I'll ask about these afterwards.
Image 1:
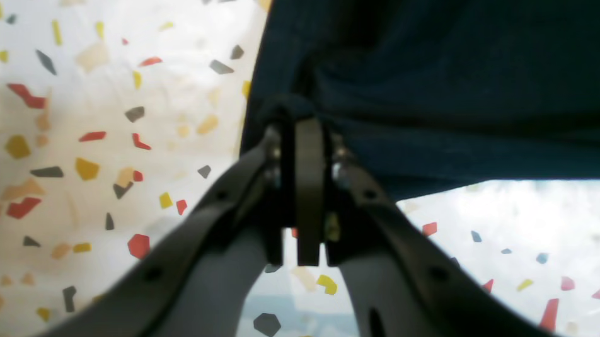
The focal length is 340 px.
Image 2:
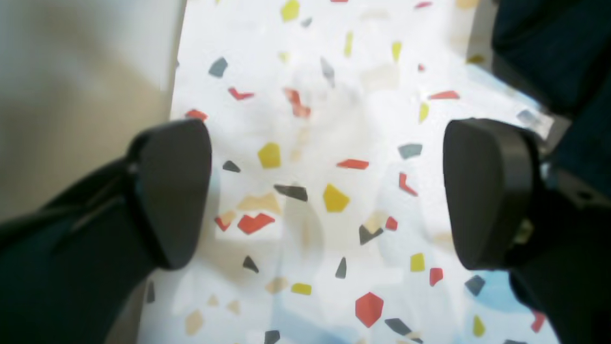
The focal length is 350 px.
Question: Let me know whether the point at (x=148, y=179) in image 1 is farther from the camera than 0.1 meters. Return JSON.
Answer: {"result": true}

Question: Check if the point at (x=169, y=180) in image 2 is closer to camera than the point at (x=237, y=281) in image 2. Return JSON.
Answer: {"result": true}

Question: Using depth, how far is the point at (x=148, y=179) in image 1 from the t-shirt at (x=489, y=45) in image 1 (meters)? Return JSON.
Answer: {"result_m": 0.191}

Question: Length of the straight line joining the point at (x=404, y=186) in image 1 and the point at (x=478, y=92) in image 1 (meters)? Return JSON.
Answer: {"result_m": 0.061}

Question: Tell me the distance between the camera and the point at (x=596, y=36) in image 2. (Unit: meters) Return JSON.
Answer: {"result_m": 0.134}

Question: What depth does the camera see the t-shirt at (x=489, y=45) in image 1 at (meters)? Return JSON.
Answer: {"result_m": 0.171}

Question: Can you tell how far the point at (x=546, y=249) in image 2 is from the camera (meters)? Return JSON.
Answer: {"result_m": 0.067}

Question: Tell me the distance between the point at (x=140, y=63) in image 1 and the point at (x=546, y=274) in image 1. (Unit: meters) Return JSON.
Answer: {"result_m": 0.251}

